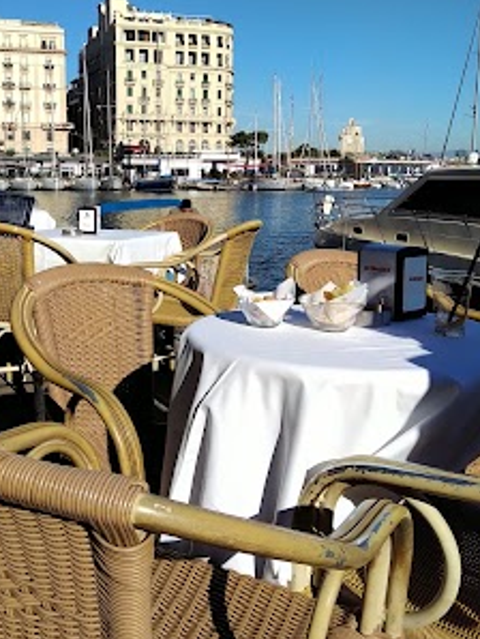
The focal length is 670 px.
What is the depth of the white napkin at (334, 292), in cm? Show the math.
Endpoints: (301, 296), (367, 296)
Real size ≈ 18.1 cm
Apparent size = 367 − 301 = 66 px
Distance from the camera = focal length × real size ÷ apparent size = 670 × 18.1 ÷ 66 = 183.7 cm
